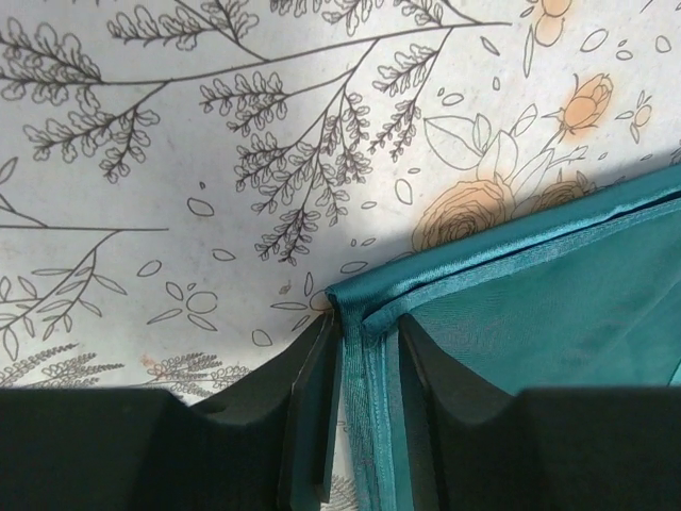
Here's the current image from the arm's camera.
Say the depth of the spot at x=680, y=153. Answer in cm. Answer in a sentence.
Answer: The estimated depth of the spot at x=680, y=153 from the camera is 17.2 centimetres.
Tell me how far into the scene the spot at x=242, y=40 sits, measured from the camera. Answer in cm. Answer in a sentence.
Answer: The camera is separated from the spot at x=242, y=40 by 9.7 centimetres.
Please report the distance between the lens and the spot at x=247, y=69. Answer in cm. Answer in a sentence.
Answer: The spot at x=247, y=69 appears at a camera distance of 10.0 centimetres.
For the spot at x=350, y=166 and the spot at x=558, y=397, how much farther from the camera is the first, in cm? Answer in a sentence.
Answer: Relative to the camera, the spot at x=350, y=166 is deeper than the spot at x=558, y=397 by 9.0 centimetres.
Which of the two, the spot at x=266, y=71 or the spot at x=427, y=133, is further from the camera? Answer in a sentence.
Answer: Between the spot at x=266, y=71 and the spot at x=427, y=133, the object deeper in the scene is the spot at x=427, y=133.
